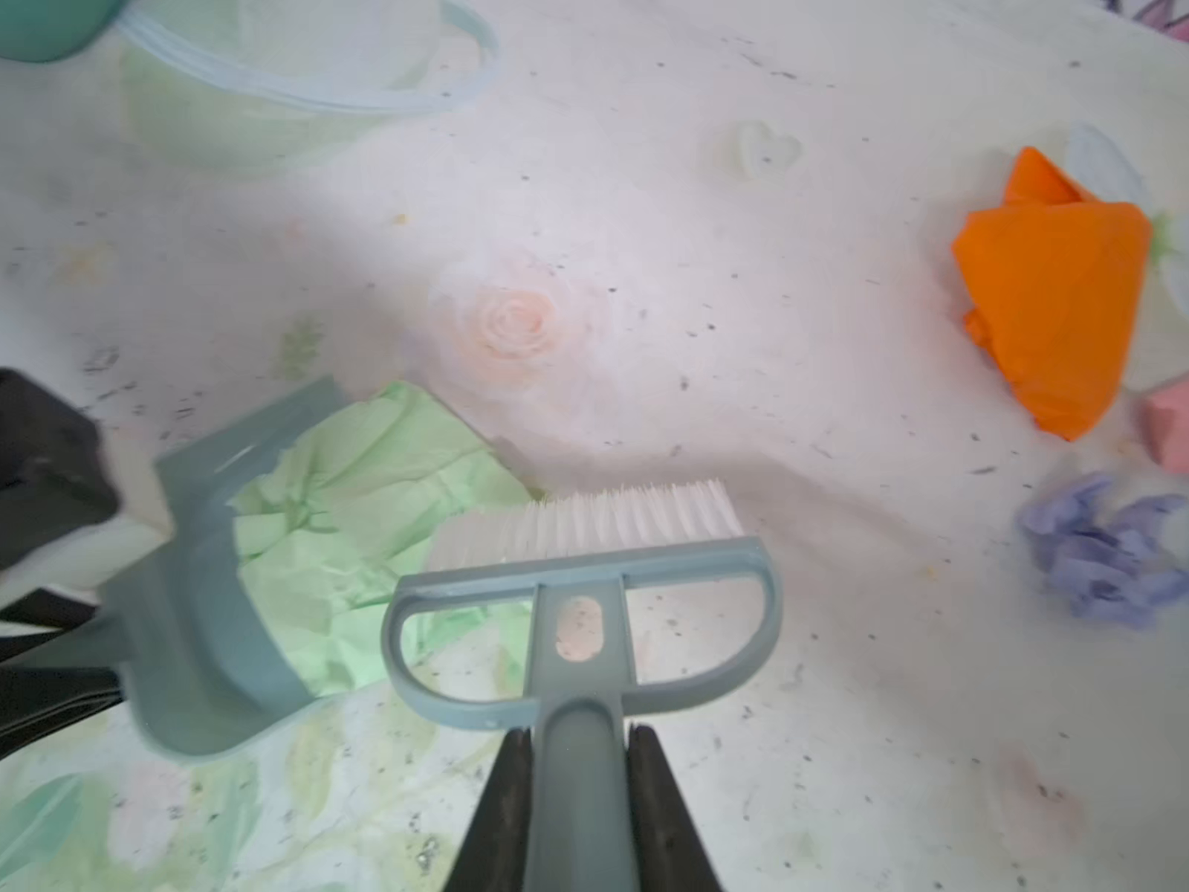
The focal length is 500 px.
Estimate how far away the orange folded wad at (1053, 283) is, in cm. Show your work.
Actual size ≈ 8.5 cm
Edge pixels: (1002, 375), (1101, 200)
Apparent size = √((1101 − 1002)² + (375 − 200)²) = 201 px
Distance = focal length × actual size ÷ apparent size = 500 × 8.5 ÷ 201 = 21.1 cm
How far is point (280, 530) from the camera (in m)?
0.20
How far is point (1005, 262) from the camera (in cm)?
20.5
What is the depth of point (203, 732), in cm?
19.6
